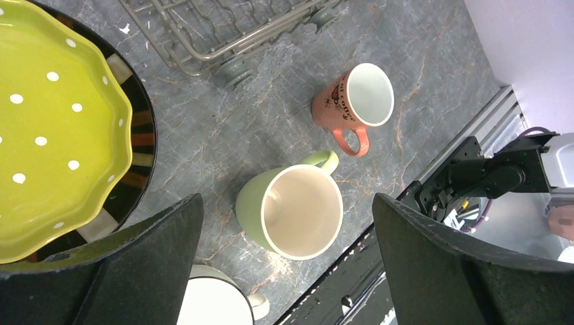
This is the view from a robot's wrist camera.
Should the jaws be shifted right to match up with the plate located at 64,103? no
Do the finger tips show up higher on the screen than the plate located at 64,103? no
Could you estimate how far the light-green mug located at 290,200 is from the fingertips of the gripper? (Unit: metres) 0.181
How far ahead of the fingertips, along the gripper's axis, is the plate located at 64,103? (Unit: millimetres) 109
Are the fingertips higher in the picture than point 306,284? yes
